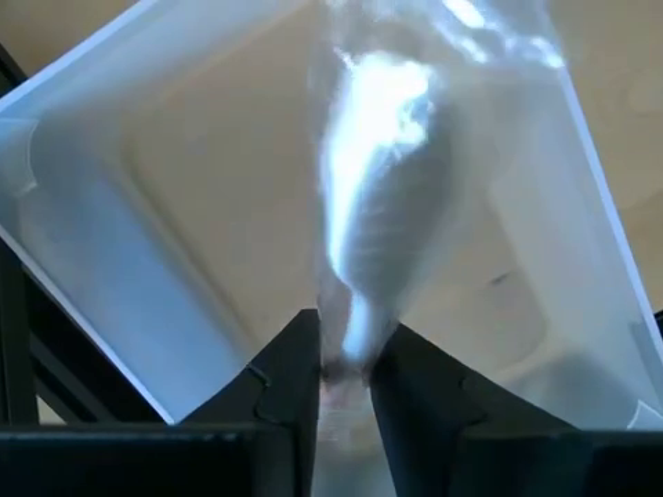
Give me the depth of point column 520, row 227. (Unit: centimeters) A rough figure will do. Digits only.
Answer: 19
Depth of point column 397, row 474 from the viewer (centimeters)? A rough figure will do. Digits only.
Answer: 8
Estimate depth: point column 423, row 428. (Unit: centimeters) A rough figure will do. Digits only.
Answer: 7
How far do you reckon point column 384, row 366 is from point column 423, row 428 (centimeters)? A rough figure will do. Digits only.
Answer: 2
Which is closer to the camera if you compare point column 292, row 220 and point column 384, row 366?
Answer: point column 384, row 366
